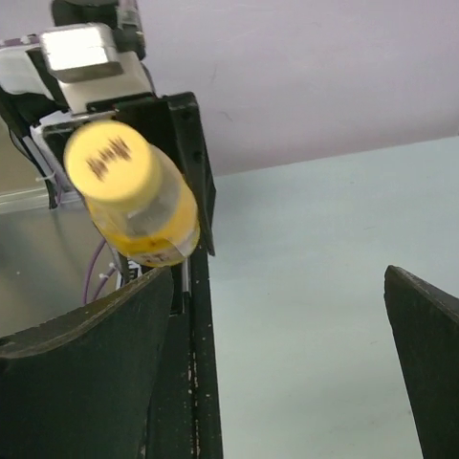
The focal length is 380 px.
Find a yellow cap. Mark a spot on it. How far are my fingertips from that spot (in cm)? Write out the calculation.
Where the fingertips would meet: pixel (277, 274), depth: about 14.9 cm
Yellow cap: pixel (114, 167), depth: about 17.2 cm
Ahead = object depth - fingertip depth = 17.2 - 14.9 = 2.3 cm
Right of the fingertips: about -7.6 cm
Down from the fingertips: about -4.6 cm
Straight-line distance = sqrt(ahead^2 + right^2 + down^2) = sqrt(2.3^2 + (-7.6)^2 + (-4.6)^2) = 9.2 cm
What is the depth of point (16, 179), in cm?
85.7
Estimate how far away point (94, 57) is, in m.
0.23
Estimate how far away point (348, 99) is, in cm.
85.4
